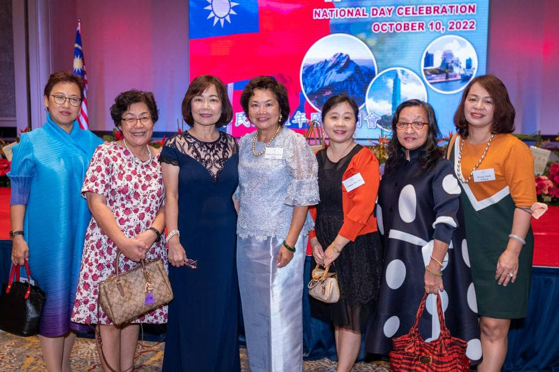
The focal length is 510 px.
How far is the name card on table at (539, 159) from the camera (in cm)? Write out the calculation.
Edges: (534, 146), (539, 175)
Real size ~ 22.4 cm
Size in the image = sqrt((539 - 534)**2 + (175 - 146)**2) = 29 px
Distance = focal length * real size / size in the image = 510 * 22.4 / 29 = 393.9 cm
